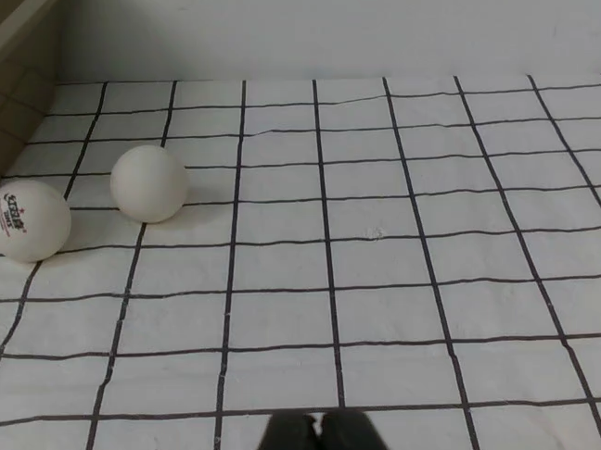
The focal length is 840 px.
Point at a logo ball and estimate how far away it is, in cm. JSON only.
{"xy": [28, 219], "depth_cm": 39.8}
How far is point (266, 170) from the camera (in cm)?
48.3
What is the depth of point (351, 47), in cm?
57.0
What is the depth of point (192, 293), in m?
0.391
